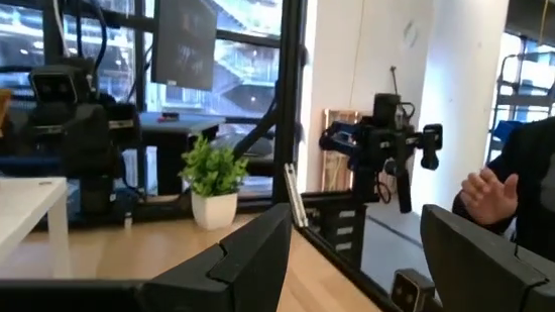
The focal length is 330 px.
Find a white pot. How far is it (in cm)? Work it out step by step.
Pixel: (213, 208)
Edge pixels: (192, 210), (235, 211)
Apparent size = √((235 − 192)² + (211 − 210)²) = 43 px
Actual size ≈ 8.0 cm
Depth = focal length × actual size / apparent size = 330 × 8.0 / 43 = 61.4 cm
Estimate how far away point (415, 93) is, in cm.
358.1
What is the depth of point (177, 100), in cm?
321.9
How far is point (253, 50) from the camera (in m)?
3.451
